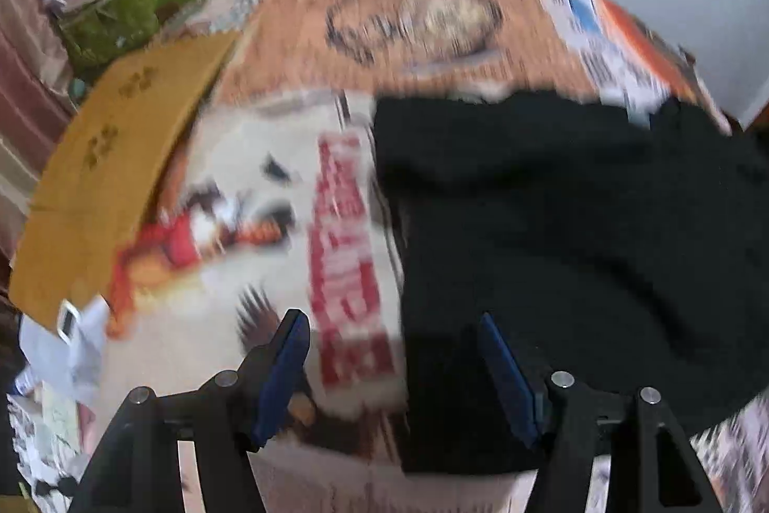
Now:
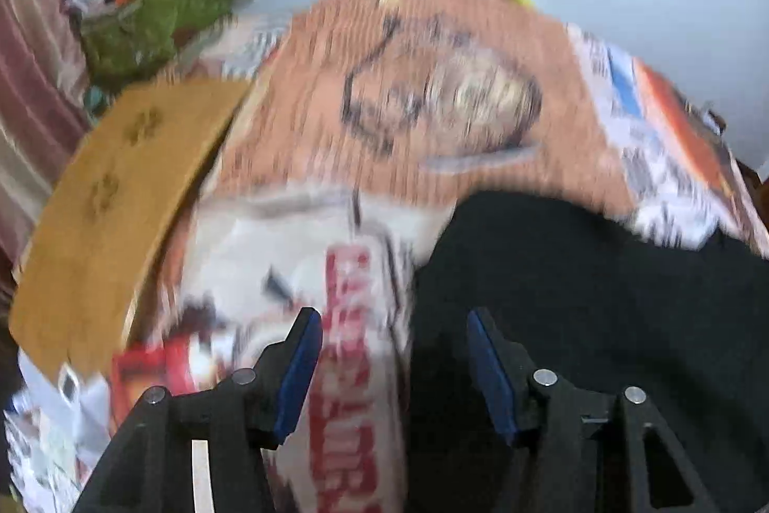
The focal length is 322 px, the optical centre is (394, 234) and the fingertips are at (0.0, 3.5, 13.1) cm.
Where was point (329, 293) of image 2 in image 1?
[324, 171]
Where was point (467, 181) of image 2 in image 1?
[441, 79]
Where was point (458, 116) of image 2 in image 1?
[430, 33]
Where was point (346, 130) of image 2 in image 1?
[331, 49]
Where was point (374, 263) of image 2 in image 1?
[363, 144]
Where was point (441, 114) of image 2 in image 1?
[415, 33]
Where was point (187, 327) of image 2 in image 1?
[191, 210]
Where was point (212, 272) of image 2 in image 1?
[216, 161]
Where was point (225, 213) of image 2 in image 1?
[226, 117]
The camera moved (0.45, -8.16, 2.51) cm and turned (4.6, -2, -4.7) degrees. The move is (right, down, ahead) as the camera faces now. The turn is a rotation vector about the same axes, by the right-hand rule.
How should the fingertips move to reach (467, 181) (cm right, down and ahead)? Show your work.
In image 1: (441, 79)
Lens distortion: too large to triangulate
Depth: about 29.6 cm
Right of the camera: about 7.0 cm
Down from the camera: about -5.0 cm
From the fingertips = (right, down, depth) - fingertips = (7.0, -5.0, 29.6) - (0.0, 3.5, 13.1) = (7.0, -8.5, 16.5) cm
Is that point where the fingertips would close? no
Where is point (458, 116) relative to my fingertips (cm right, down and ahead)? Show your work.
In image 1: (430, 33)
Lens distortion: too large to triangulate
Depth: about 31.9 cm
Right of the camera: about 6.8 cm
Down from the camera: about -12.4 cm
From the fingertips = (right, down, depth) - fingertips = (6.8, -12.4, 31.9) - (0.0, 3.5, 13.1) = (6.8, -15.9, 18.8) cm
Is that point where the fingertips would close? no
